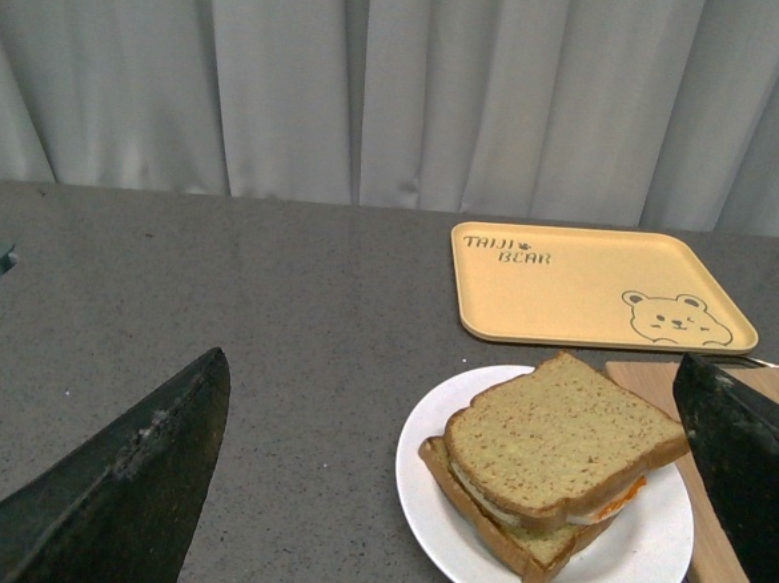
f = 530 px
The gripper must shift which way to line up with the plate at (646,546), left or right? right
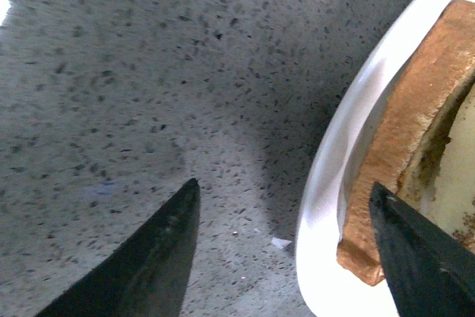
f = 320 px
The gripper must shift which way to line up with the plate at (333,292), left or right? right
